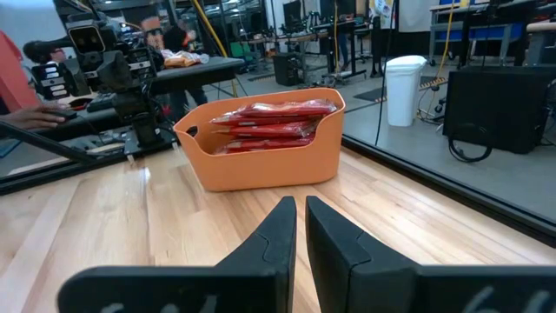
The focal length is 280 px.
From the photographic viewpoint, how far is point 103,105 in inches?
38.12

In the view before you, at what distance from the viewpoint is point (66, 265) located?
364 millimetres

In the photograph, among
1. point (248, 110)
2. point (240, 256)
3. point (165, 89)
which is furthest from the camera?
point (165, 89)

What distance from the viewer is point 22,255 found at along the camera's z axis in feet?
1.31

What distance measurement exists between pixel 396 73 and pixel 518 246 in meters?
2.52

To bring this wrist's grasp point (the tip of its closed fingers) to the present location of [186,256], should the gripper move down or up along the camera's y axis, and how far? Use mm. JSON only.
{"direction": "down", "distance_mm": 105}

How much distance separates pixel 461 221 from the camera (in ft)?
1.13

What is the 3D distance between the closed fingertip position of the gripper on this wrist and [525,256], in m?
0.31

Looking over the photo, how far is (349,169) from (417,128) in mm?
2439

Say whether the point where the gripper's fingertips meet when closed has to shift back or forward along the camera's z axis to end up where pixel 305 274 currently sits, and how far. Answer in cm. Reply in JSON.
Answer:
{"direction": "forward", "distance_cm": 19.3}

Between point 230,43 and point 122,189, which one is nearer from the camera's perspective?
point 122,189

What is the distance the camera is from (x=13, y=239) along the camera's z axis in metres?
0.44

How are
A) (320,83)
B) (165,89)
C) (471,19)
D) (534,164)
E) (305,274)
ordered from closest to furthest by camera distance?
(305,274) → (165,89) → (534,164) → (471,19) → (320,83)

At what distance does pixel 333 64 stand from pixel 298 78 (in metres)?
0.59

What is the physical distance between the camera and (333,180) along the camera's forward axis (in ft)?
1.54

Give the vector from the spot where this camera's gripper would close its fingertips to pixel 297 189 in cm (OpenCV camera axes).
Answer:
(2.3, 3.4, 35.1)

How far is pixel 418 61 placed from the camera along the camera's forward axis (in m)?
2.52

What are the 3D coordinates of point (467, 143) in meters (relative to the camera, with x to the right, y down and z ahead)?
(1.468, -0.109, 2.136)

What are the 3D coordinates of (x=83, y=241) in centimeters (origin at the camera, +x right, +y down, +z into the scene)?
(-28.5, 12.3, 40.9)

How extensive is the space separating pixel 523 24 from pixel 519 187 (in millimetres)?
1499

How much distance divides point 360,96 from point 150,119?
3389 mm

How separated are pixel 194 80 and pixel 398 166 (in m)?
0.79

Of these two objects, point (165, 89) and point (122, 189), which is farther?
point (165, 89)

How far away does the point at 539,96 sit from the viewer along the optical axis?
176.8 cm

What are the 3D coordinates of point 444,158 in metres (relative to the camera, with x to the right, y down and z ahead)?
(1.222, 0.004, 2.031)

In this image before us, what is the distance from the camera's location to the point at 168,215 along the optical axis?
1.456 ft

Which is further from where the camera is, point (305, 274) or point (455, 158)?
point (455, 158)
